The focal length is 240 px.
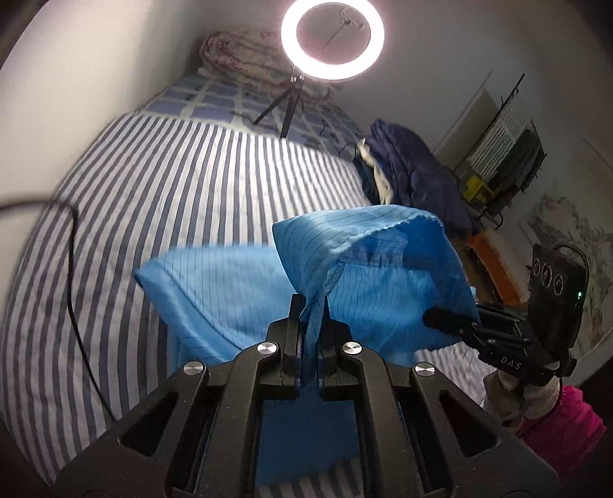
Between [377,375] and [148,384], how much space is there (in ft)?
0.710

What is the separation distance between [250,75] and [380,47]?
752 millimetres

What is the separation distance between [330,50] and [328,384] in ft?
2.265

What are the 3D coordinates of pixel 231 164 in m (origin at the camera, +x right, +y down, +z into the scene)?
(-0.150, -0.163, 0.447)

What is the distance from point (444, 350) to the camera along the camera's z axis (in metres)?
0.351

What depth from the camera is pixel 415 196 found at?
1.624 feet

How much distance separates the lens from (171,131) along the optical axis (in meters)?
0.441

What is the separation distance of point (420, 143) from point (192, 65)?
112.5 centimetres

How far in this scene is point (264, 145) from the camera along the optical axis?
1.826 feet

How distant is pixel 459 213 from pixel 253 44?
1.151 m

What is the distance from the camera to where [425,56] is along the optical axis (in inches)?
52.34

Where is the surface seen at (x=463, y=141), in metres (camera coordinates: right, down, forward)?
(1.714, -1.126, 1.990)

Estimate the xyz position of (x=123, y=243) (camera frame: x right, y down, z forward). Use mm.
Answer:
(-231, -2, 238)

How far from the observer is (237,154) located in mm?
479

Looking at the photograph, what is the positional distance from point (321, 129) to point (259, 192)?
0.669 meters

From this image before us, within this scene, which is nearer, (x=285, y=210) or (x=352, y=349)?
(x=352, y=349)

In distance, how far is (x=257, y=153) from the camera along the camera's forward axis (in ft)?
1.692

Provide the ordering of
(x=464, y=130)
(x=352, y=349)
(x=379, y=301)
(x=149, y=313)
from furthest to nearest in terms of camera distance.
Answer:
(x=464, y=130) > (x=149, y=313) > (x=379, y=301) > (x=352, y=349)

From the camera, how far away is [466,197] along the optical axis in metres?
2.183

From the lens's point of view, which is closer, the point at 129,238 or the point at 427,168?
the point at 129,238

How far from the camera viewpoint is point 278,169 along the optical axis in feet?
1.654

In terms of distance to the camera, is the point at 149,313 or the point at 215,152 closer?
the point at 149,313

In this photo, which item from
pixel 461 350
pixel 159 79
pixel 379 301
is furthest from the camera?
pixel 159 79
